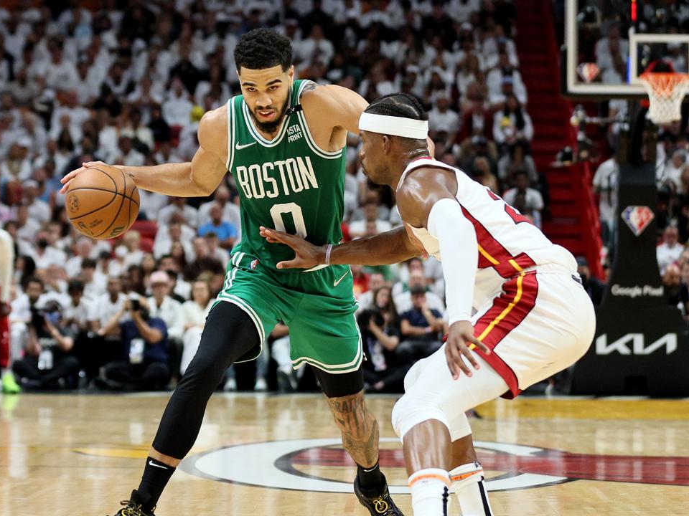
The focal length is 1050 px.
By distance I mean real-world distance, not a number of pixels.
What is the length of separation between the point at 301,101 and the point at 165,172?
0.75 m

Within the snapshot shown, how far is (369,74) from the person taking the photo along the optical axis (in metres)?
17.2

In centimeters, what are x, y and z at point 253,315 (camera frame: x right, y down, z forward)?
(-39, 25, 446)

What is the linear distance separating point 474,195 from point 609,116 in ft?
36.6

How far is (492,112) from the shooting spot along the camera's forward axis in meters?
16.3

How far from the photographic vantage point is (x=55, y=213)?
48.4ft

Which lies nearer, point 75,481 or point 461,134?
point 75,481

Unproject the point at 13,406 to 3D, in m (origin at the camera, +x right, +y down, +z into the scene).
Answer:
(-3.13, 1.41, 9.92)

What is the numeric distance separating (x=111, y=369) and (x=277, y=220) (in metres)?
7.51

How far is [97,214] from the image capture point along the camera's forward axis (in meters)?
4.69

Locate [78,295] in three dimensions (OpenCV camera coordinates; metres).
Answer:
(-3.11, 0.44, 12.28)

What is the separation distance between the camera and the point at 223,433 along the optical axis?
7.64m

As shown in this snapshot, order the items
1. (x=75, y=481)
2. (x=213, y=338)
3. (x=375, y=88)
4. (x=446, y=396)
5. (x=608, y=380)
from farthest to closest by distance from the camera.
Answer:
1. (x=375, y=88)
2. (x=608, y=380)
3. (x=75, y=481)
4. (x=213, y=338)
5. (x=446, y=396)

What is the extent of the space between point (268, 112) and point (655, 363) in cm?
701

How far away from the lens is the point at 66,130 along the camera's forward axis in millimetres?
16176

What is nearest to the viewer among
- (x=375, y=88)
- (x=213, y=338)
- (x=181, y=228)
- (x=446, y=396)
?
(x=446, y=396)

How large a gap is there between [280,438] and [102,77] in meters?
12.1

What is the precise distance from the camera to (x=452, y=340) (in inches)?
134

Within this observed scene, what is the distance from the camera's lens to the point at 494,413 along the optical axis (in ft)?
29.4

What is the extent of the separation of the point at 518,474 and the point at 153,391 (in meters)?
6.59

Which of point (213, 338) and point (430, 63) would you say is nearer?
point (213, 338)

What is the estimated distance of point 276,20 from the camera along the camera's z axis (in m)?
19.0
